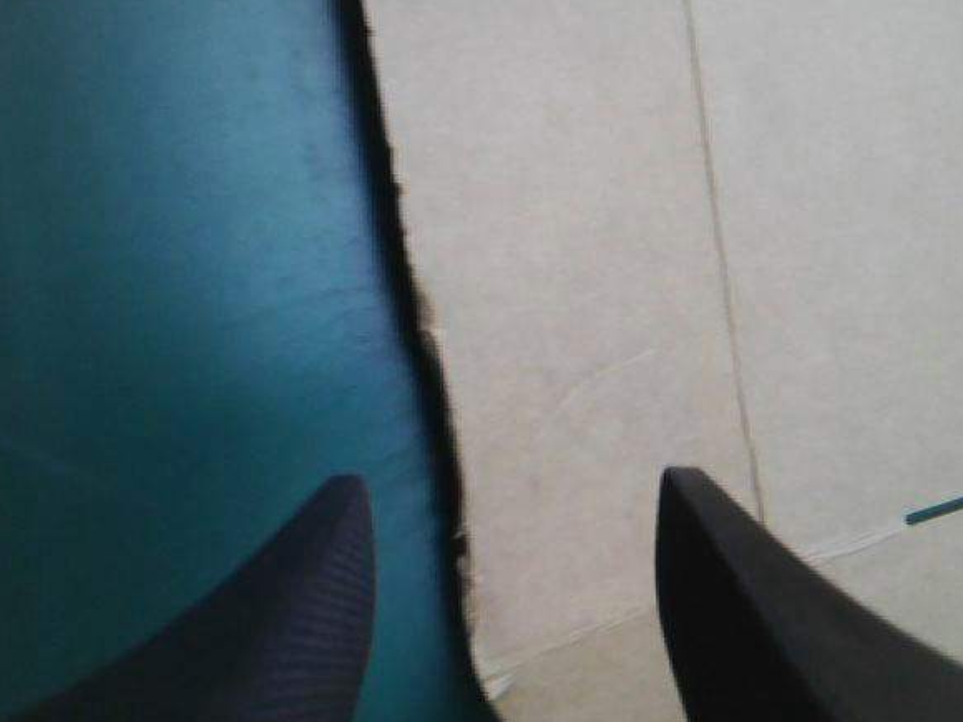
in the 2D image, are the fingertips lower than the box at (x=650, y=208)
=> yes
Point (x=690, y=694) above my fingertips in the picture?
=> no
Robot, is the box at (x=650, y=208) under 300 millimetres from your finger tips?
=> yes
